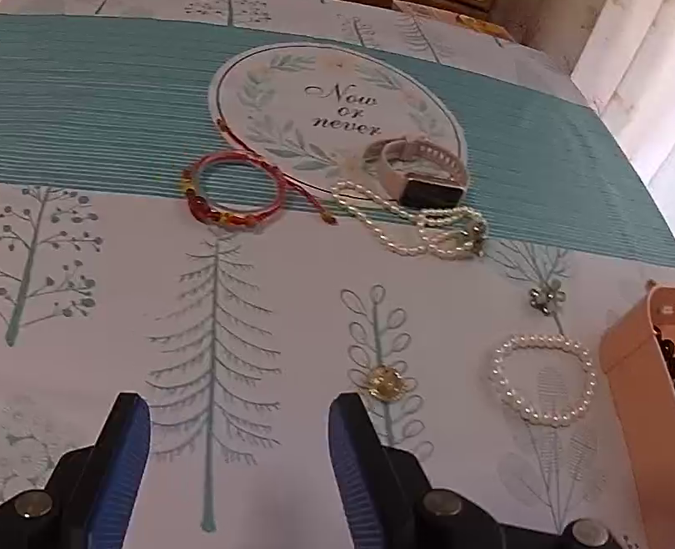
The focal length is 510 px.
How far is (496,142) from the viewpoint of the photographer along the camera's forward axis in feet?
1.381

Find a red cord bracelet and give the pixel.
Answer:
(234,193)

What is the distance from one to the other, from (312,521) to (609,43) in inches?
32.83

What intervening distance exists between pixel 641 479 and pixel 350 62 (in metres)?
0.398

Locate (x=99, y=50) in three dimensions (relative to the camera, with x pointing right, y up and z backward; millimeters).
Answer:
(-191, 188, -362)

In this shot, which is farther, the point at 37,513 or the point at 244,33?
the point at 244,33

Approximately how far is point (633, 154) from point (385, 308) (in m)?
0.604

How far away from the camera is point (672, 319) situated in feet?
1.100

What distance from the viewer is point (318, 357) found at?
0.830ft

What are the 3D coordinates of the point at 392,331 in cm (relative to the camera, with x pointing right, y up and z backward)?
(3.0, -3.0, -27.4)

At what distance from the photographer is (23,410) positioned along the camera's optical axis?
7.56 inches

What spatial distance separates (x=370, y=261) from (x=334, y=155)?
91mm

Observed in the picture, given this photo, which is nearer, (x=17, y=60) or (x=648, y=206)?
(x=17, y=60)

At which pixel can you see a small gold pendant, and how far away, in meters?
[386,382], 0.252 meters

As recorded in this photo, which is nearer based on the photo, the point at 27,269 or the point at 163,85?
the point at 27,269

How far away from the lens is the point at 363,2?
95.5cm

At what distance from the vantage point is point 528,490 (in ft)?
0.786

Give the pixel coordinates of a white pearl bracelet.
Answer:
(544, 380)

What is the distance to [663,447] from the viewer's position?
24.3 centimetres

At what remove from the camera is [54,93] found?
12.52 inches
